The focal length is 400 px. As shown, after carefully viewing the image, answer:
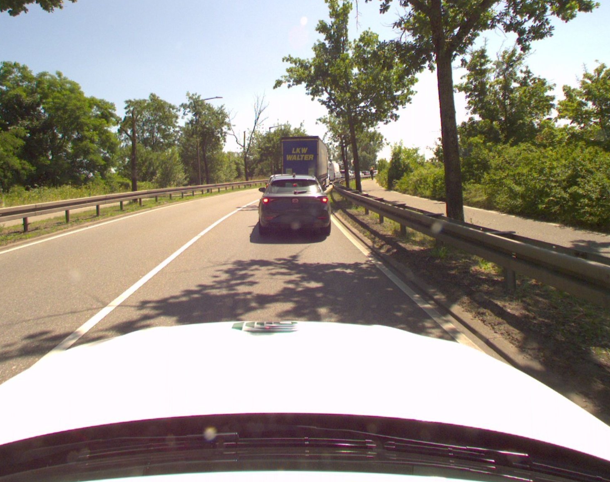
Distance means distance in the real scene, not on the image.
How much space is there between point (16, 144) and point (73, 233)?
23.3 m

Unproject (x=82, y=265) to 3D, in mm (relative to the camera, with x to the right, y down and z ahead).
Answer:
(-3760, 411, 6560)

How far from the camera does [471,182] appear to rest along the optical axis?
586 inches

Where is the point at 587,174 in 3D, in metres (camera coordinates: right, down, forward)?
(5.89, -1.46, 9.18)

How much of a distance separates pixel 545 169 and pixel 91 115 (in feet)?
111

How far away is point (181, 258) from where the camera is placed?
739 centimetres

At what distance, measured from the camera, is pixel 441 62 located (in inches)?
291

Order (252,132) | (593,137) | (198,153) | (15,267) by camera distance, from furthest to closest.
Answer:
1. (252,132)
2. (198,153)
3. (593,137)
4. (15,267)

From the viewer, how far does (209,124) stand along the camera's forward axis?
29316 millimetres

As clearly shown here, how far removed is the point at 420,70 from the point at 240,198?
16.8 meters

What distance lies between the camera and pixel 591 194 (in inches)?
341

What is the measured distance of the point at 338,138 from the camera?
30.2 meters

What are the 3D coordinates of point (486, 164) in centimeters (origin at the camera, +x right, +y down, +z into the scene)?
(656, -284, 1547)

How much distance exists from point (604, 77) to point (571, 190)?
17.0 feet

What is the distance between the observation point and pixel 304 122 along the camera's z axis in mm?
75938

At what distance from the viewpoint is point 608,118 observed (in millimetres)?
12411

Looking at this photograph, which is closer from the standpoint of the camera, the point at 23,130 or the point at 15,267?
the point at 15,267

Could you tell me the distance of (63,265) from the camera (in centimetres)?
655

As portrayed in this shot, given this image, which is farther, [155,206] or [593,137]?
[155,206]

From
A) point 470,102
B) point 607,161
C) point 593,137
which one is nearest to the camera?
point 607,161

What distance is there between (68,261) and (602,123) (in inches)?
540

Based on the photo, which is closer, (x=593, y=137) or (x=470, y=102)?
(x=593, y=137)

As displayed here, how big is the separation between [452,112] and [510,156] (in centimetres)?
883
